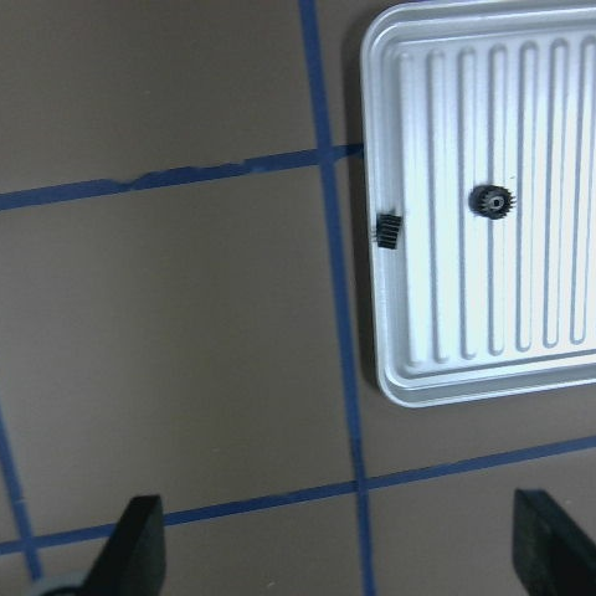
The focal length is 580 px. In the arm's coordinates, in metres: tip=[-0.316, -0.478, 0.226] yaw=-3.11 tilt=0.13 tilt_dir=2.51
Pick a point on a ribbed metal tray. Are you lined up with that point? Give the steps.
Ribbed metal tray: pixel (539, 99)
Spot straight below the gripper: (274, 319)
Gap right in the picture ≈ 0.173 m
Gap up in the picture ≈ 0.138 m
Picture right, in the arm's axes = (cos(yaw), sin(yaw)) = (cos(-3.11), sin(-3.11)) = (-1.000, -0.032)
Picture up, in the arm's axes = (-sin(yaw), cos(yaw)) = (0.032, -1.000)
Move = gap right × picture right + gap up × picture up = 0.173 × (-1.000, -0.032) + 0.138 × (0.032, -1.000) = (-0.169, -0.144) m
Target = tip + move = (-0.316, -0.478) + (-0.169, -0.144) = (-0.485, -0.622) m
Length of the move = √((-0.169)² + (-0.144)²) = 0.222 m
Lined up (within 0.02 m)? 0.222 ≥ 0.02, so no
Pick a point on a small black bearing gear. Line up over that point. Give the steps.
Small black bearing gear: pixel (489, 201)
Spot straight below the gripper: (274, 319)
Gap right in the picture ≈ 0.140 m
Gap up in the picture ≈ 0.074 m
Picture right, in the arm's axes = (cos(yaw), sin(yaw)) = (cos(-3.11), sin(-3.11)) = (-1.000, -0.032)
Picture up, in the arm's axes = (-sin(yaw), cos(yaw)) = (0.032, -1.000)
Move = gap right × picture right + gap up × picture up = 0.140 × (-1.000, -0.032) + 0.074 × (0.032, -1.000) = (-0.138, -0.078) m
Target = tip + move = (-0.316, -0.478) + (-0.138, -0.078) = (-0.454, -0.556) m
Length of the move = √((-0.138)² + (-0.078)²) = 0.159 m
Lined up already (within 0.02 m)? 0.159 ≥ 0.02, so no
